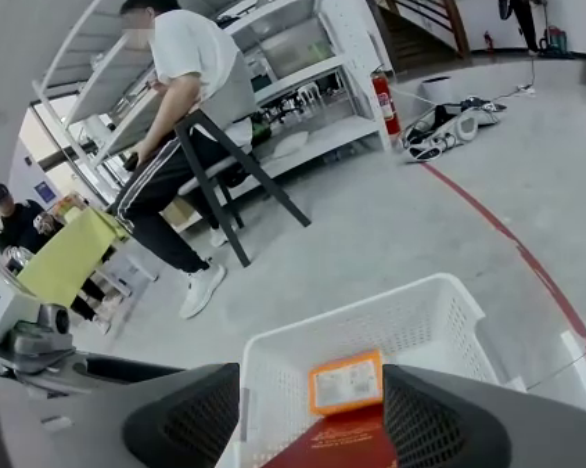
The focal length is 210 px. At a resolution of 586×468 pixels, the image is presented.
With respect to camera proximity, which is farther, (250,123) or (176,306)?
(176,306)

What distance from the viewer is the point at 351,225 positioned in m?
0.80

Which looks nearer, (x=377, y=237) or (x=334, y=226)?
(x=377, y=237)

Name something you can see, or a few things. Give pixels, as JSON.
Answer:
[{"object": "book", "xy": [330, 456]}]

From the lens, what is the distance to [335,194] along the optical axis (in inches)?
41.43

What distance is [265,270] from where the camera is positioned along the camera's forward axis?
845 mm

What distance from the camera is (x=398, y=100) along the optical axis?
1.44m

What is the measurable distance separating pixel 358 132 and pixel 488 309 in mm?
1153

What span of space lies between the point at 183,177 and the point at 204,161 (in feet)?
0.34

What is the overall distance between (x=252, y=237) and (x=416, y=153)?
0.95 metres

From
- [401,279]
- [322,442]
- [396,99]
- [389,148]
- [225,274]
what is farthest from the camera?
[396,99]

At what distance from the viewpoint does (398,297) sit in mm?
271

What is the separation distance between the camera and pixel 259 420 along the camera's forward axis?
24.2 cm

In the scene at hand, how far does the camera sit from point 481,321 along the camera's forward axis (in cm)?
17.5

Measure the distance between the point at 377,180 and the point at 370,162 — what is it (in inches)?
9.93

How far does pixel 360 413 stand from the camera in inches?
10.75

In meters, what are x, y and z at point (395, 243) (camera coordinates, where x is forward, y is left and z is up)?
(0.613, -0.321, -0.023)

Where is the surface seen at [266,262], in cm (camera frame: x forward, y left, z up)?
(88.8, 11.4, -12.1)
